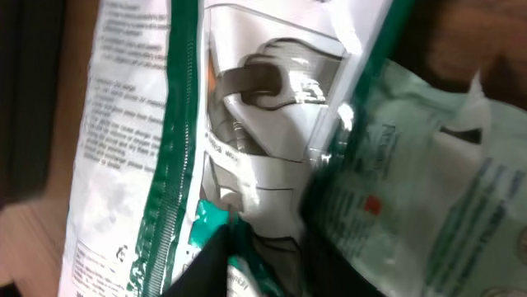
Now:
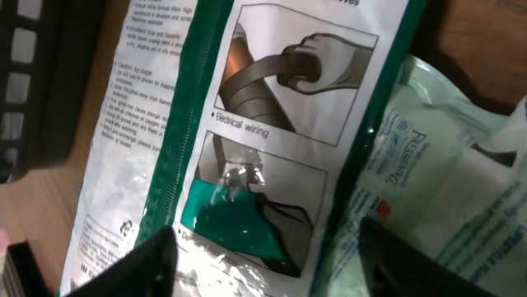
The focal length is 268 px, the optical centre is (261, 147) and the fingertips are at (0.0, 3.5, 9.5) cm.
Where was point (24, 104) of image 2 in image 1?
out of view
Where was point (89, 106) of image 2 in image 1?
[60, 136]
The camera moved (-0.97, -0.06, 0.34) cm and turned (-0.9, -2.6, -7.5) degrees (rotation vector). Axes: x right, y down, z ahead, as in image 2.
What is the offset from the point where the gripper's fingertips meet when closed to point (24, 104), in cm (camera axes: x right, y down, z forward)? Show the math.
Match in image 1: out of view, so can't triangulate
Depth by eye ≈ 23.1 cm
Right of the camera ≈ -20.7 cm
Down from the camera ≈ -3.7 cm
Offset = (right, down, depth) - fingertips = (-20.7, -3.7, 23.1) - (0.0, 3.5, 9.5) = (-20.7, -7.2, 13.6) cm
Between the fingers? no
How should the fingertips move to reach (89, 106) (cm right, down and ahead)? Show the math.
Match in image 1: (60, 136)
Lens distortion: small
With the camera's turn undone = (60, 136) rotated by (0.9, 2.6, 7.5) degrees = (81, 108)
Shift in x = 81 - 89 = -8 px, too small to triangulate
Depth by eye ≈ 26.2 cm
Right of the camera ≈ -17.0 cm
Down from the camera ≈ -4.0 cm
Offset = (right, down, depth) - fingertips = (-17.0, -4.0, 26.2) - (0.0, 3.5, 9.5) = (-17.0, -7.5, 16.7) cm
Between the fingers? no
